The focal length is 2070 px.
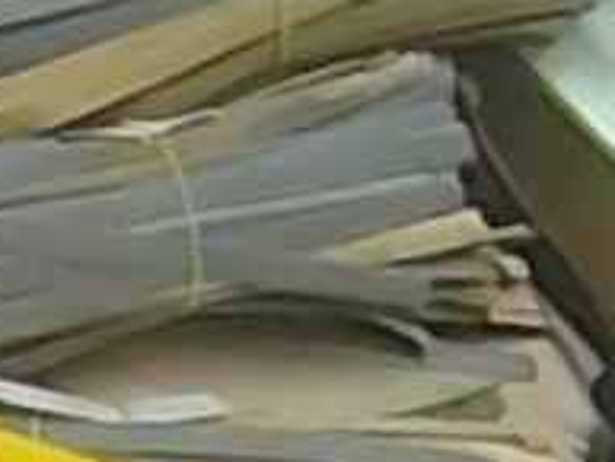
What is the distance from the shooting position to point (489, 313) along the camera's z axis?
1.669 feet

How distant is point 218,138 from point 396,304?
5.8 cm

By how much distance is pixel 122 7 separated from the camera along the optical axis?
0.49 metres

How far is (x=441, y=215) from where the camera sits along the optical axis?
490 millimetres

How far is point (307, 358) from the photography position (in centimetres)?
49.6

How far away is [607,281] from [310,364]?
7.8cm

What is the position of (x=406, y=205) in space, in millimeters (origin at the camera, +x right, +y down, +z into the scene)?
(23, -6, 487)

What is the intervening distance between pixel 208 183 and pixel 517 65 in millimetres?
99

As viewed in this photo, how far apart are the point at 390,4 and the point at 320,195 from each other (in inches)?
2.30

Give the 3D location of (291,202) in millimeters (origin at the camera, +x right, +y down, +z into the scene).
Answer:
(-4, -7, 479)

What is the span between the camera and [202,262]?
47.0 centimetres

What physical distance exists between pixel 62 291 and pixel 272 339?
6.0 centimetres

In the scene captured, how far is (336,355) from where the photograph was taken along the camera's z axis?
0.50 metres

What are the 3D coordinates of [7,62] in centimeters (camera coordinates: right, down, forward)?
(-7.0, -3.9, 47.9)

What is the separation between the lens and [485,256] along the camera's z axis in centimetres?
50.1

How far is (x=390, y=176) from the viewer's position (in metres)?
0.49

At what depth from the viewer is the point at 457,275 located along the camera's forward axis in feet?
1.64
